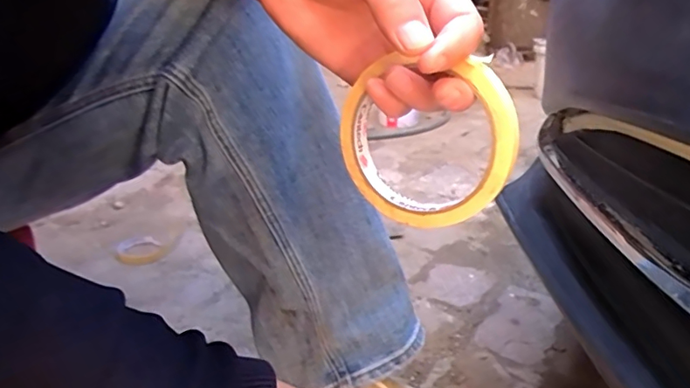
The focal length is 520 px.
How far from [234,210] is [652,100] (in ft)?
1.087

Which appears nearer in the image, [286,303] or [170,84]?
[170,84]

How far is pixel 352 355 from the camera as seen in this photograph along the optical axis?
501 millimetres

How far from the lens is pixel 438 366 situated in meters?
0.703

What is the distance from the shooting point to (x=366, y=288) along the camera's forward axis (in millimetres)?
505

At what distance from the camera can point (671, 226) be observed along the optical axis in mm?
308

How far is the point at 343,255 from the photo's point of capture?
49.0 centimetres

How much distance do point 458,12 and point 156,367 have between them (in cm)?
20.8

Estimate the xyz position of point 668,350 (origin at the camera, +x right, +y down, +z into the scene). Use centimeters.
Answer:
(19.8, 9.6, 31.6)

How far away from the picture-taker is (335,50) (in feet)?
0.955

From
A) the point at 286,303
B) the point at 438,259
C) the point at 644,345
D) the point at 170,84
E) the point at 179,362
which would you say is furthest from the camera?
the point at 438,259

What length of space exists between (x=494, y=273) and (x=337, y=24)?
2.498 ft

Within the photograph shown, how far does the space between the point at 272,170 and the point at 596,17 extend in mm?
279

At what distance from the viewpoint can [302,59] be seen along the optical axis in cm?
44.6

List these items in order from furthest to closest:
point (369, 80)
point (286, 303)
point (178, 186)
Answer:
point (178, 186) → point (286, 303) → point (369, 80)

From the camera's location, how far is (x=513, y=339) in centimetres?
76.0

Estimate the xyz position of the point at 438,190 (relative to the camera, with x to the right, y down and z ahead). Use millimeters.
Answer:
(244, -8, 1338)

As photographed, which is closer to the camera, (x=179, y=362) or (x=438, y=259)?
(x=179, y=362)

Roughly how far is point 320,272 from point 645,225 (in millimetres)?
280

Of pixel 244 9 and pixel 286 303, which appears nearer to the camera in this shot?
pixel 244 9

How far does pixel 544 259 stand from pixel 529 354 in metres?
0.336

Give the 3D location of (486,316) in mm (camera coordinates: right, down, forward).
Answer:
(223, 193, 812)

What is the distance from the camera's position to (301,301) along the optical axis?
511 mm
